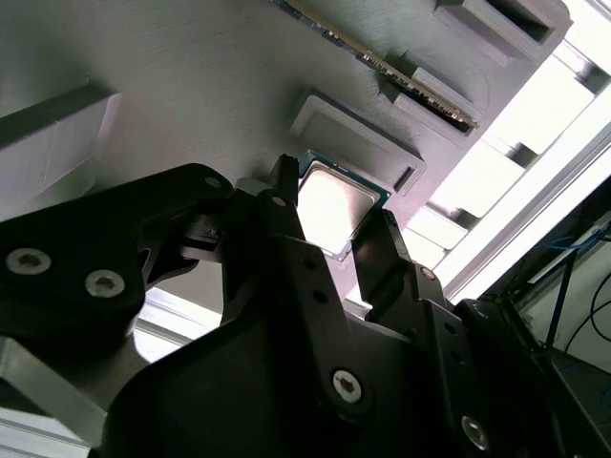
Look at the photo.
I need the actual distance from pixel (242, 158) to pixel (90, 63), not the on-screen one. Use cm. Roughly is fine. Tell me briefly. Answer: About 7 cm, straight-line.
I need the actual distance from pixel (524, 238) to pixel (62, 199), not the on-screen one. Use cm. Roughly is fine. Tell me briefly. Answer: About 24 cm, straight-line.
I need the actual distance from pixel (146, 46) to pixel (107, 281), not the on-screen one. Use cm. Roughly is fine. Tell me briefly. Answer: About 12 cm, straight-line.
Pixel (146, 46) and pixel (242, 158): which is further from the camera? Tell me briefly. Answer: My answer is pixel (242, 158).
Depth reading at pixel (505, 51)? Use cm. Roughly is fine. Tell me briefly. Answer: 14 cm.
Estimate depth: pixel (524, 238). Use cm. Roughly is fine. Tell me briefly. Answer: Approximately 20 cm.
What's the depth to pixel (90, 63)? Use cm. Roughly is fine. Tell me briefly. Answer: It's 15 cm away.
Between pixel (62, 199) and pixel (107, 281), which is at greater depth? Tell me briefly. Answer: Pixel (62, 199) is further away.
